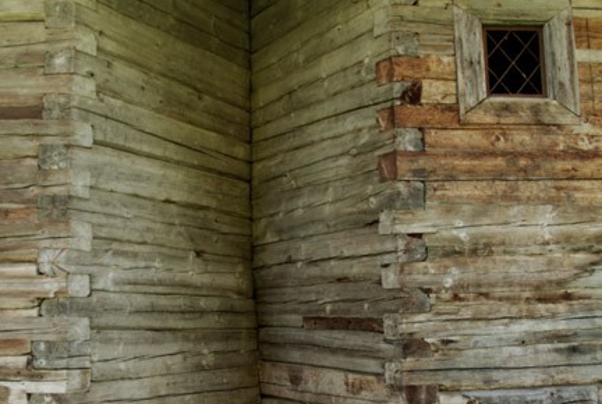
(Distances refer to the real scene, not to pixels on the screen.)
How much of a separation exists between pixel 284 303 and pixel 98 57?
265 cm

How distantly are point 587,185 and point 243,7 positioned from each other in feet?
11.8

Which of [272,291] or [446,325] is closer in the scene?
[446,325]

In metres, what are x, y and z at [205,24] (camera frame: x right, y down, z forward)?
(-0.86, -1.60, 7.52)

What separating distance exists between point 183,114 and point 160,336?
1.89 metres

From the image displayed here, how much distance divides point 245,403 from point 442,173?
275 centimetres

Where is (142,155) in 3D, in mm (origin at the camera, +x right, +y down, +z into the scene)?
(-1265, -374, 6640)

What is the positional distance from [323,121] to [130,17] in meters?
1.80

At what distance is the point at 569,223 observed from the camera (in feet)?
21.1

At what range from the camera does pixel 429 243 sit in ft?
20.4

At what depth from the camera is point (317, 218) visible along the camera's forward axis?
7.05 metres

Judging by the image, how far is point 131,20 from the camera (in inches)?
263

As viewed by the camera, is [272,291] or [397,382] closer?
[397,382]

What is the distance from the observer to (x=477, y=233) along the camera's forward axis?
628 centimetres

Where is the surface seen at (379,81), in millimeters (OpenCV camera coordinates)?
(592, -916, 6458)

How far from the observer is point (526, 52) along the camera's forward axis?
22.2 ft

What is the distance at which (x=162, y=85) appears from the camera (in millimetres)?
6936

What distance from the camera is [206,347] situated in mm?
7053

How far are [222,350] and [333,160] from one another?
74.8 inches

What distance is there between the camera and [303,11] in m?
7.44
